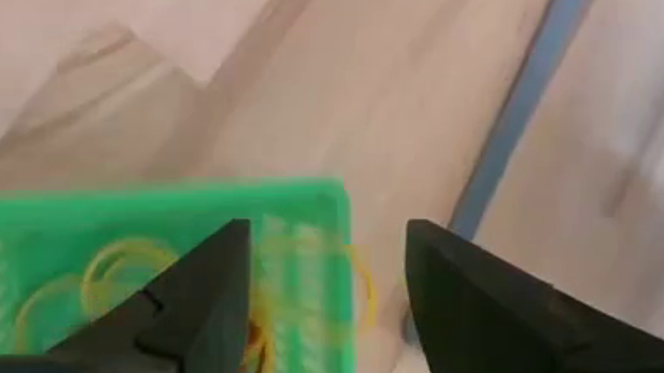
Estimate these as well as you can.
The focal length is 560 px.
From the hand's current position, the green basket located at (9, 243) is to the left.
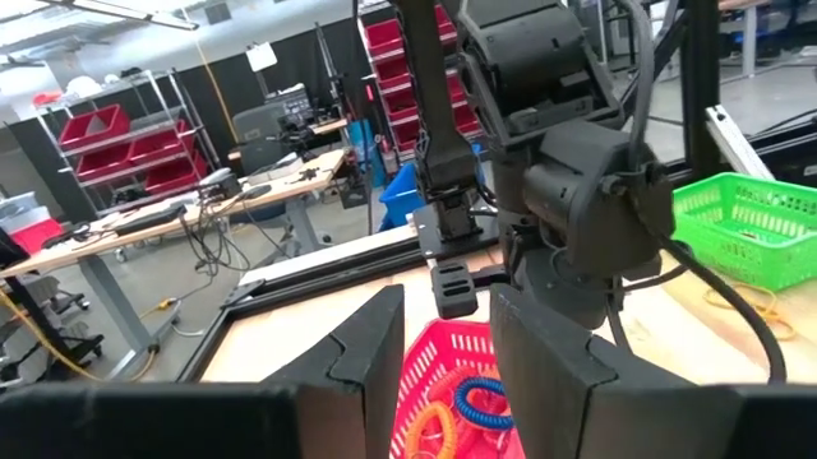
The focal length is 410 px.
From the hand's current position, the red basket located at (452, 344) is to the right.
